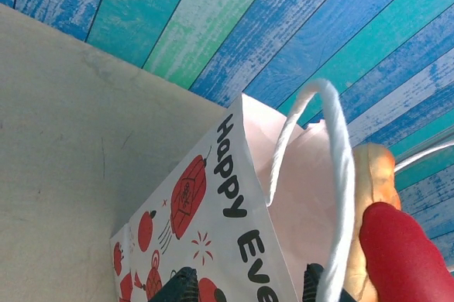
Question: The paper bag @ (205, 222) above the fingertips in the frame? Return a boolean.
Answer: true

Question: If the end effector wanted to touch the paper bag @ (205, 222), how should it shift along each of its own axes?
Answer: 2.8 cm left, 3.6 cm down, 8.2 cm forward

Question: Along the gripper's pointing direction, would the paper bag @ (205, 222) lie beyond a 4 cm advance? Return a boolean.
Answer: true

